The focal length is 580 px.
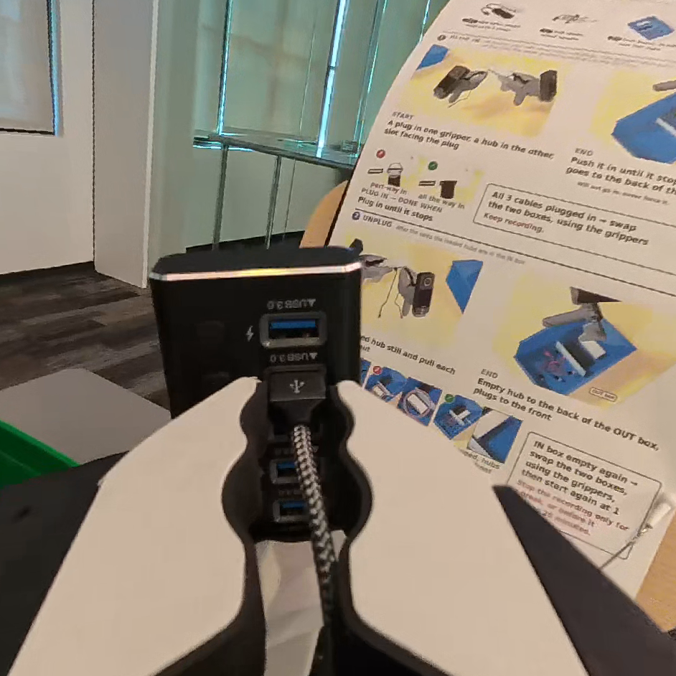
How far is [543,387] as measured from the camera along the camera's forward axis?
38.8 centimetres

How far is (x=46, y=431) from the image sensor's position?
63.8 centimetres

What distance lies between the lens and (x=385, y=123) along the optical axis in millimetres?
461

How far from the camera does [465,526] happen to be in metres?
0.09

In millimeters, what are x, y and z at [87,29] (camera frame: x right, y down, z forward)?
(-1317, -1542, 3184)

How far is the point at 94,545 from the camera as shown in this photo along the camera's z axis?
0.08 metres

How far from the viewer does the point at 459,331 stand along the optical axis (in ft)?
1.35

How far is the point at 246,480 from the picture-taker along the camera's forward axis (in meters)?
0.10

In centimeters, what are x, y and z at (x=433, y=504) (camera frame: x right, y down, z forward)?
(1.5, 2.7, 8.9)

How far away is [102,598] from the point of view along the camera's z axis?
2.73 inches

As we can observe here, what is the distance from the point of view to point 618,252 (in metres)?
0.39

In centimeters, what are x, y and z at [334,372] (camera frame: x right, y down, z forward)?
(-0.2, 1.1, 14.5)
